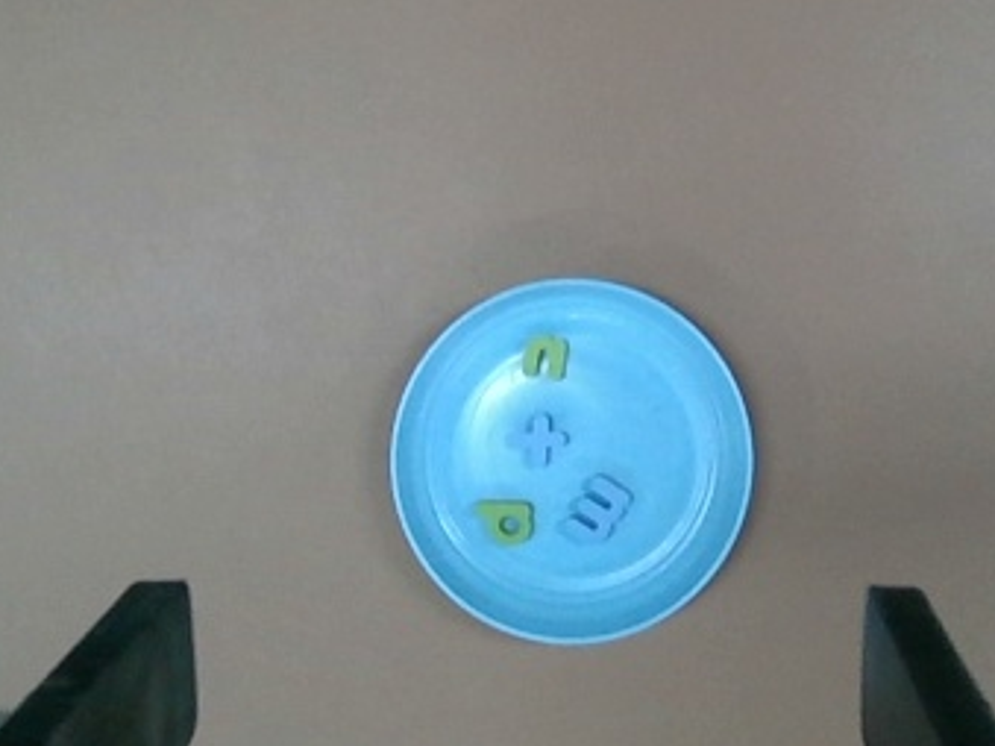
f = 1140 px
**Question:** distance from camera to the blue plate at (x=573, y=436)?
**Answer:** The range from the camera to the blue plate at (x=573, y=436) is 25.4 inches.

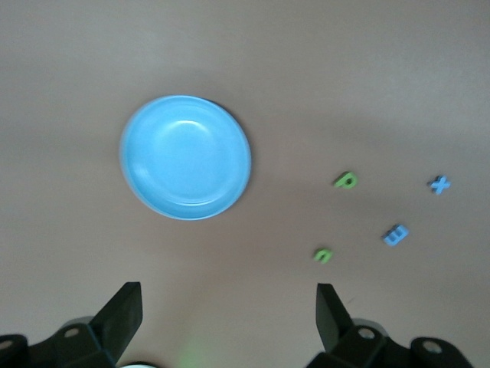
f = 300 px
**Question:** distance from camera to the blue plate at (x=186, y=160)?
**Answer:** The range from the camera to the blue plate at (x=186, y=160) is 19.1 inches.

